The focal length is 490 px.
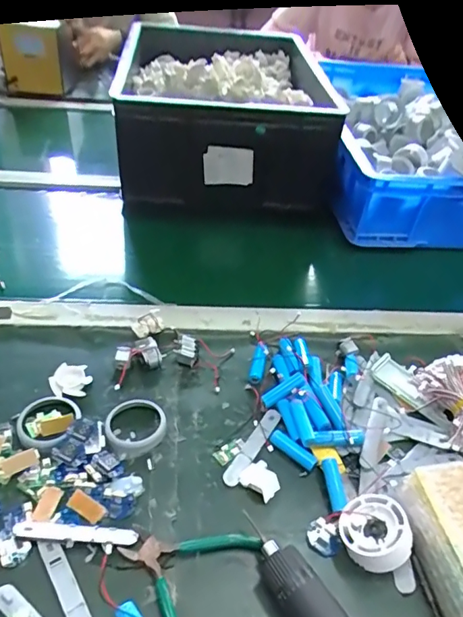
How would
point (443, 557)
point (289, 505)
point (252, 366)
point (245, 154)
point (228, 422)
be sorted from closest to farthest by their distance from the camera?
point (443, 557), point (289, 505), point (228, 422), point (252, 366), point (245, 154)

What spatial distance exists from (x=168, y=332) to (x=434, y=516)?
0.325 metres

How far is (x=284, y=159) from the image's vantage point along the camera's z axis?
0.763 metres

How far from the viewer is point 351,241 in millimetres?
756

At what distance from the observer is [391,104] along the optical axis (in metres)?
0.908

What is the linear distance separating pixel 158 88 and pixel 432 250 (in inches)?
21.33

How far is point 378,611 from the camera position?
1.258 feet

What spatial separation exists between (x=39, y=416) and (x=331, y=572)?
299mm

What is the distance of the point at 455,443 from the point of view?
0.474 m

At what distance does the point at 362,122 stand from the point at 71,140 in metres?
0.720

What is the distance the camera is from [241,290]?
83.8 centimetres

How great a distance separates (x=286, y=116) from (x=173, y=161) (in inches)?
7.14

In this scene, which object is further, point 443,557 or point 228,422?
point 228,422

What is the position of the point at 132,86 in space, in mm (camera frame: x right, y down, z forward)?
(-167, -374, 831)

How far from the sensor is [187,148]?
74.5 centimetres

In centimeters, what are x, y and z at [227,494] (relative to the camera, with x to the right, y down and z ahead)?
(-0.4, 16.8, 44.5)

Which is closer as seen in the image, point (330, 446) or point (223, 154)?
point (330, 446)

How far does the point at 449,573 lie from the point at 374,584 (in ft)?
0.200

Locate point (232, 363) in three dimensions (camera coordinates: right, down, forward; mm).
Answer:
(1, 63, 562)

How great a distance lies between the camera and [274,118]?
0.719 m

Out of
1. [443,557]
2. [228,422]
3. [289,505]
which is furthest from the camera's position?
[228,422]

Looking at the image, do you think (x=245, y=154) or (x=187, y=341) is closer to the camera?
(x=187, y=341)

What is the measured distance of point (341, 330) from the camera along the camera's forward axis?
61.2 cm
